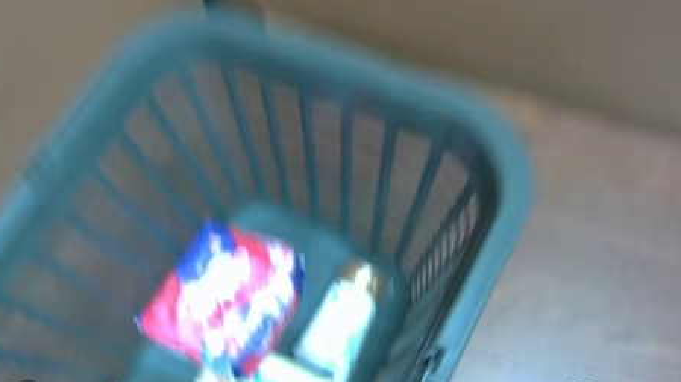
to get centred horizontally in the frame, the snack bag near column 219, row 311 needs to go right.
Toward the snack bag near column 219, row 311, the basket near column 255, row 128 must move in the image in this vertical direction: down.
